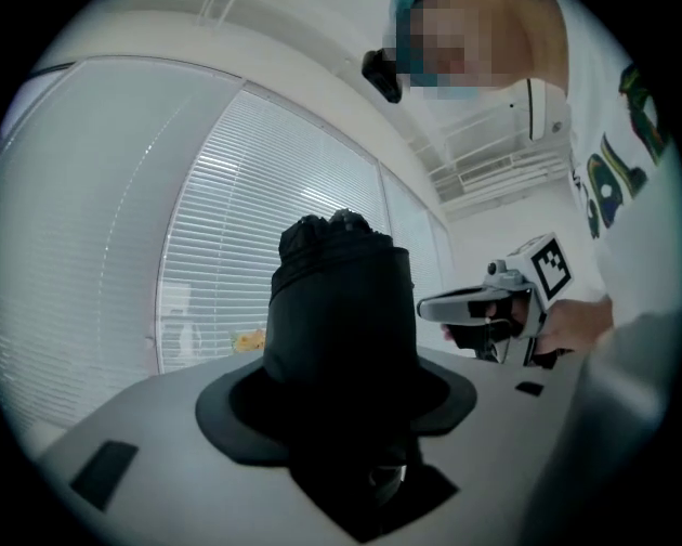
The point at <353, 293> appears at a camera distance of 9.0 cm.
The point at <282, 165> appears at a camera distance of 59.7 cm.
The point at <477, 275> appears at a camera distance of 241.2 cm.
